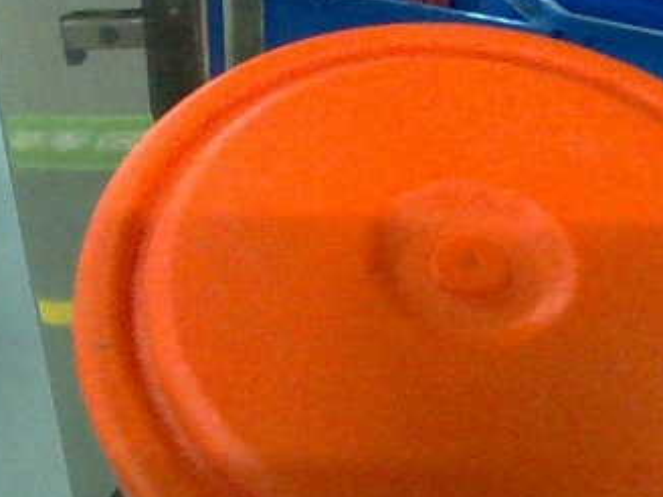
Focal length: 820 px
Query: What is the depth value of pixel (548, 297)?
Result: 6.1 centimeters
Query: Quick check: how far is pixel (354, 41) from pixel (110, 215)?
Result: 2.3 centimeters
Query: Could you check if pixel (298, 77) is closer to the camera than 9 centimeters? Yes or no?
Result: yes
